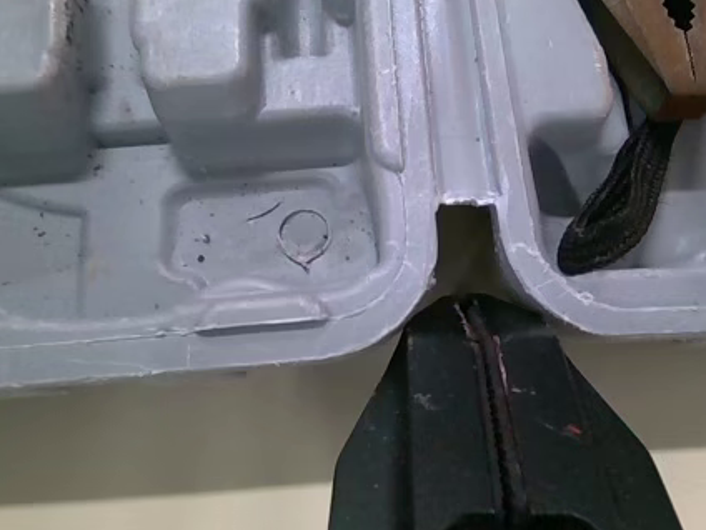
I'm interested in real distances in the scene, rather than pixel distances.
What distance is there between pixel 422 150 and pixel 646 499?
0.050m

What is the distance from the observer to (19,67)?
101 mm

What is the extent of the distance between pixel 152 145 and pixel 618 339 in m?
0.076

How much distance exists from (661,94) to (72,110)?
92 mm

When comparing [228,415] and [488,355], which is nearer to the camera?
[488,355]

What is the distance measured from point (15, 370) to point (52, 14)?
0.054 meters

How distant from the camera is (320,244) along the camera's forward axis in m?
0.099

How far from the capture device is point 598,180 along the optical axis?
10.1cm

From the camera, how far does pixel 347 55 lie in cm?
9.9

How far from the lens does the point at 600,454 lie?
0.062m

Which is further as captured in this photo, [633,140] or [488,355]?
[633,140]

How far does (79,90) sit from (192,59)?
1.8 cm

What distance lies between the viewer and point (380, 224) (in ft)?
0.277

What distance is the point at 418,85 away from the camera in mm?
91

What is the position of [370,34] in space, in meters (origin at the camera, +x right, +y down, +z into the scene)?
(0.003, -0.033, 0.093)

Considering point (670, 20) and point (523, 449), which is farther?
point (670, 20)

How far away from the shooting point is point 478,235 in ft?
0.291

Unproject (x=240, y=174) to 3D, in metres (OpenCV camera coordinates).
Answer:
(-0.018, -0.014, 0.105)

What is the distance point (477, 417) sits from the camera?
0.067m

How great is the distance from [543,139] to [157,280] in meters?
0.062

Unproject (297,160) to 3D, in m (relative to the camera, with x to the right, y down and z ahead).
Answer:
(-0.009, -0.016, 0.104)
